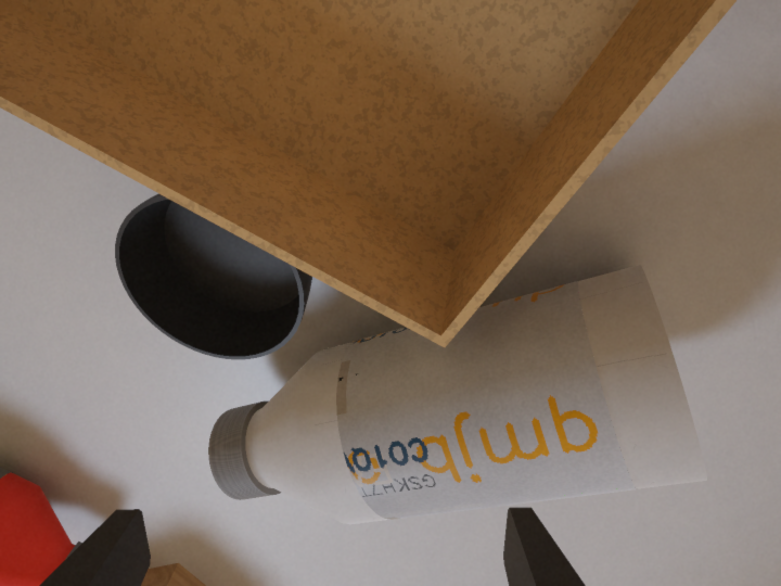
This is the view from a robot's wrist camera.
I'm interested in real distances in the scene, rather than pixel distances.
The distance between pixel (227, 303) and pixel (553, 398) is 0.107 m.
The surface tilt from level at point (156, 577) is 90 degrees.
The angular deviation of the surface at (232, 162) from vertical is 0 degrees.
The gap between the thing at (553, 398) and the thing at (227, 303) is 0.009 m.
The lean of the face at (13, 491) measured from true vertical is 29 degrees.
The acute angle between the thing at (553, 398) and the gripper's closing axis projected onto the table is 26 degrees.
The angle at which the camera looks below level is 54 degrees.
